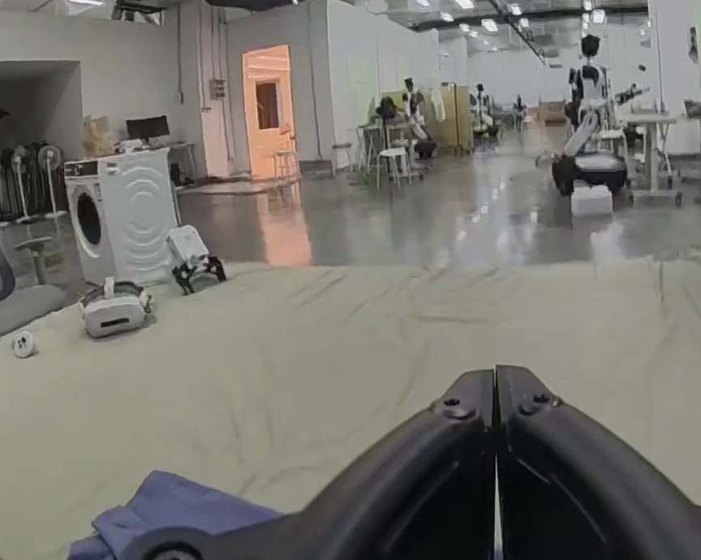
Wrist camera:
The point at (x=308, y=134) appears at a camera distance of 750 cm.
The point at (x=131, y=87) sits 716 cm from the camera.
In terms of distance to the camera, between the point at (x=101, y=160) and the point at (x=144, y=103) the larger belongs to the point at (x=144, y=103).
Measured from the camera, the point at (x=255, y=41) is 746 cm away.
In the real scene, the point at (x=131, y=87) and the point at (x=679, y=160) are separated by 845 cm, point to point.
